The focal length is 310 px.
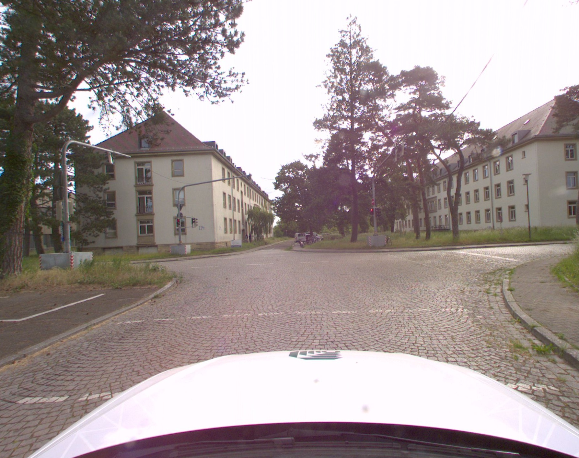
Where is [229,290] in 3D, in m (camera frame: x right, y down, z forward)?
(-1.68, 1.75, 9.12)

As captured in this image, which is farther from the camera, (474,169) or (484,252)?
(474,169)

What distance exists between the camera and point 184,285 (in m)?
11.0

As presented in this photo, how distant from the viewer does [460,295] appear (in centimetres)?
694

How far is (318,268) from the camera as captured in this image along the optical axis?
13.9 metres

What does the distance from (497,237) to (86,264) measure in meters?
28.0

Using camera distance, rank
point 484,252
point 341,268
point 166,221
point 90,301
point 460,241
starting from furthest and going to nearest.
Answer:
1. point 166,221
2. point 460,241
3. point 484,252
4. point 341,268
5. point 90,301

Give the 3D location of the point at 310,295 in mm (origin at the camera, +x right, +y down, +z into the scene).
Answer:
(527, 1604, 7602)

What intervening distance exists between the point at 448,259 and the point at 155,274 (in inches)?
515

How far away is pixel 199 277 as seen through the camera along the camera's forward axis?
13.0m

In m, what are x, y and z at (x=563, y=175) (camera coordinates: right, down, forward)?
(33.63, -6.39, 36.30)

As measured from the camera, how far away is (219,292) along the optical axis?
8859mm

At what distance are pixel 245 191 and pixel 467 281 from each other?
5311 centimetres

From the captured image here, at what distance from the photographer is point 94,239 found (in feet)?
130

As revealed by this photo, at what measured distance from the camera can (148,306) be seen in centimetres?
795

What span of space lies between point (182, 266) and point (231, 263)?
285 centimetres

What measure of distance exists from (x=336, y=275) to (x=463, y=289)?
14.7 ft

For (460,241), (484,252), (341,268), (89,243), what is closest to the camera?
(341,268)

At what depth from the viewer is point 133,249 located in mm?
39280

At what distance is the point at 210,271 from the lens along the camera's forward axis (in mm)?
14868

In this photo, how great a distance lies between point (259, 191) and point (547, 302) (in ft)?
229

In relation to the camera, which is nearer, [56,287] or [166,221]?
[56,287]

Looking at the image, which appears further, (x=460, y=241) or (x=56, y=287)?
(x=460, y=241)
